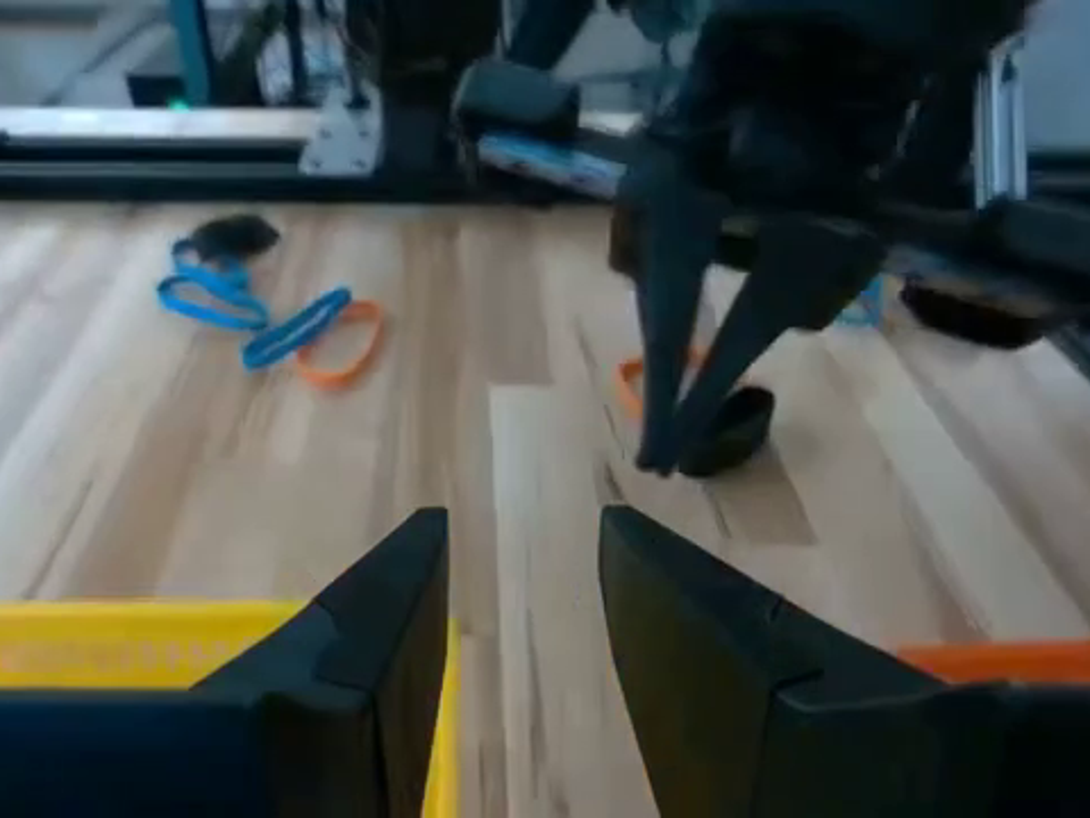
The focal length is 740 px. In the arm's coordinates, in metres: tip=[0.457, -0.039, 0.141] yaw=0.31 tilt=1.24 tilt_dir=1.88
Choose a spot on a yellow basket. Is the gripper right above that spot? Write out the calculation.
Yellow basket: at (130, 646)
Where the gripper would land: below the image
Offset right in the image ≈ -0.107 m
Offset up in the image ≈ 0.050 m
Image right, in the arm's axes = (cos(yaw), sin(yaw)) = (cos(0.31), sin(0.31)) = (0.952, 0.305)
Image up, in the arm's axes = (-sin(yaw), cos(yaw)) = (-0.305, 0.952)
Move = offset right * image right + offset up * image up = -0.107 * (0.952, 0.305) + 0.050 * (-0.305, 0.952) = (-0.117, 0.015) m
Target = tip + move = (0.457, -0.039) + (-0.117, 0.015) = (0.340, -0.024) m
Length of the move = sqrt((-0.117)^2 + 0.015^2) = 0.118 m
Lined up (within 0.02 m)? 0.118 >= 0.02, so no
